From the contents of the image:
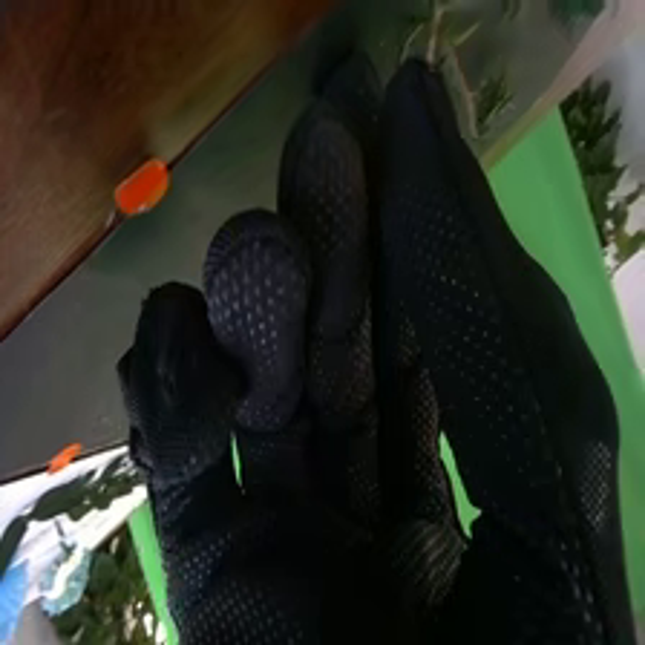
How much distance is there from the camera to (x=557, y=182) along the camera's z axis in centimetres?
126.4

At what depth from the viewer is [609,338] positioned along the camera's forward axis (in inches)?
48.56

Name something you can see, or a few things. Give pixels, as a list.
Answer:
- twig (436,33)

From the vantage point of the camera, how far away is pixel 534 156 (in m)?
1.268

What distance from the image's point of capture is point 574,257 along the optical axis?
49.09 inches

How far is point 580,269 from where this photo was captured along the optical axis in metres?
1.245
